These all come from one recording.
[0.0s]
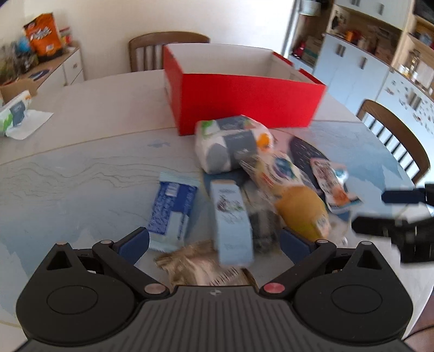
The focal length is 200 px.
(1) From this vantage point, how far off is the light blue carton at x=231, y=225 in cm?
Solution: That's 18.7 cm.
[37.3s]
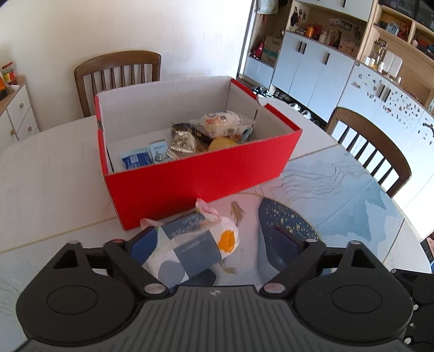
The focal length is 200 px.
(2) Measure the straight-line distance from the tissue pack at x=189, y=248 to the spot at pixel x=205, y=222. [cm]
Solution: ~3.5 cm
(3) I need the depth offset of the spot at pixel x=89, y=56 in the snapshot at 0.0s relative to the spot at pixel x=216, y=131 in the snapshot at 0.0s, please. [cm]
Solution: 55.3 cm more distance.
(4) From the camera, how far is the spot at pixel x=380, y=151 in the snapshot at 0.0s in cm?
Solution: Approximately 43.7 cm.
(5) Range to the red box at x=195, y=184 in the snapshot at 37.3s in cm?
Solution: The depth is 24.9 cm.
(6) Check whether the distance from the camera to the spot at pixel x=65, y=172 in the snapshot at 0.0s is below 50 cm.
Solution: Yes.
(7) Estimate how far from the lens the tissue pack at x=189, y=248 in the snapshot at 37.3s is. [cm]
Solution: Estimated at 20.9 cm.
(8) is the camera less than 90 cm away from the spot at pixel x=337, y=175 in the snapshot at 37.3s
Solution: Yes.
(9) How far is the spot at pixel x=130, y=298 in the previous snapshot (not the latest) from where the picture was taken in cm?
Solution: About 5.2 cm.
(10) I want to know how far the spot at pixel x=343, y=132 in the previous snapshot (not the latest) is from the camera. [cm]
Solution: It's 44.7 cm away.
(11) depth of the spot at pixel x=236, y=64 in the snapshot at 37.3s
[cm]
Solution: 121.6 cm or so.
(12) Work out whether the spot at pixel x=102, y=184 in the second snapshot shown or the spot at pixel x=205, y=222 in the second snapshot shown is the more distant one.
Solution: The spot at pixel x=102, y=184 in the second snapshot shown, by depth.
